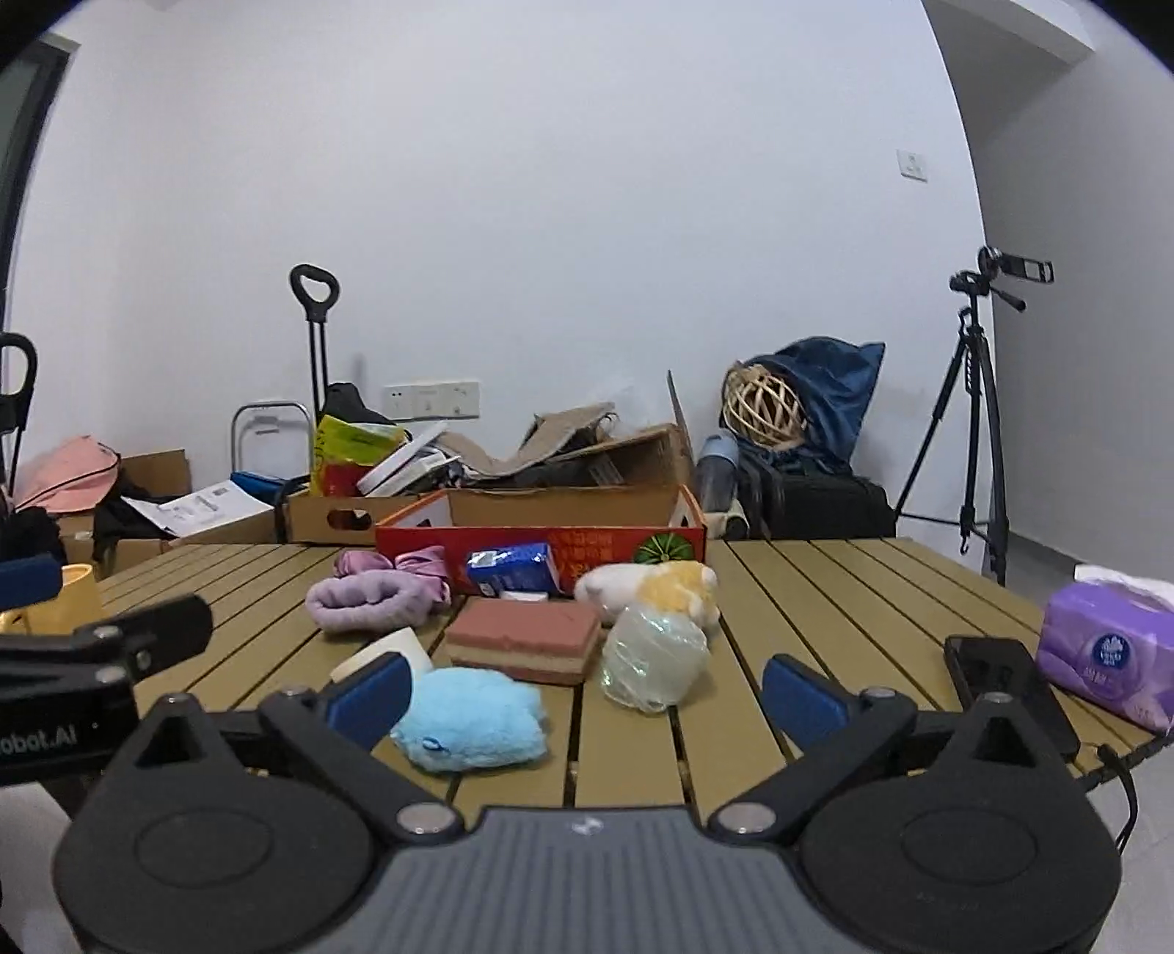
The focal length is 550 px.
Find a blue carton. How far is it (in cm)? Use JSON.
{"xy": [511, 569], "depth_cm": 47.6}
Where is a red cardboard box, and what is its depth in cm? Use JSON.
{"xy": [547, 533], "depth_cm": 50.9}
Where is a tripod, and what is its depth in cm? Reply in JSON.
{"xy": [974, 412], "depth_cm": 93.7}
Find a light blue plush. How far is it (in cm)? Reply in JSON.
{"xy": [474, 720], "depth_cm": 26.1}
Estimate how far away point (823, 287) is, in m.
1.159
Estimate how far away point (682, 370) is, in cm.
123.2
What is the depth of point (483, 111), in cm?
109.8
